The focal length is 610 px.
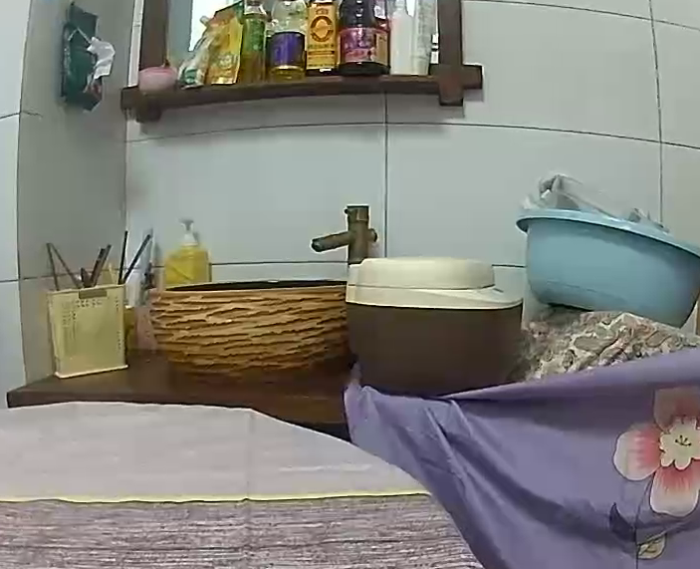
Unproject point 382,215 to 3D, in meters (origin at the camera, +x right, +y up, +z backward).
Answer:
(0.067, 0.144, -1.274)

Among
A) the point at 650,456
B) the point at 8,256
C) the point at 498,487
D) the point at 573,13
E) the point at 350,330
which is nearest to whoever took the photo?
the point at 650,456

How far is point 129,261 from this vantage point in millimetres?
1329

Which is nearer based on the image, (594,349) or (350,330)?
(594,349)

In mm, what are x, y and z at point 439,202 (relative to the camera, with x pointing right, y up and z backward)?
(183, 173, -1259)

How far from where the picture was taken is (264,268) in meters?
1.308

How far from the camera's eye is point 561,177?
96.5 centimetres

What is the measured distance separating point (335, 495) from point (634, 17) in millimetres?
1243

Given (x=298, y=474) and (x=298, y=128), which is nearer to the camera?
(x=298, y=474)

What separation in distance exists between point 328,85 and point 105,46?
452 mm

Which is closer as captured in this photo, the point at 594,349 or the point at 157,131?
the point at 594,349

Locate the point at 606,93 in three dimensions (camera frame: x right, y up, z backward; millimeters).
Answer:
(542, 437, -1204)

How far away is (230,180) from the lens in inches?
51.57

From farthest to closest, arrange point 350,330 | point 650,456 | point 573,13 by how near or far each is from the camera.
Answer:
point 573,13 → point 350,330 → point 650,456

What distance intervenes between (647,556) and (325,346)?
0.547m

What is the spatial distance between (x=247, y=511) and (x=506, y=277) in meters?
0.917

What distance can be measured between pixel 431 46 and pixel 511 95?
0.635 ft

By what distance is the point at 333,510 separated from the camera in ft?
1.475

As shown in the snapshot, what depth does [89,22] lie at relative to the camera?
1097mm

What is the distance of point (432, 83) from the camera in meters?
1.192

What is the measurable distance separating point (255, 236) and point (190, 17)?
1.876ft

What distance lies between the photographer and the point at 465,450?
29.69 inches

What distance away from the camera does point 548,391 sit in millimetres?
712
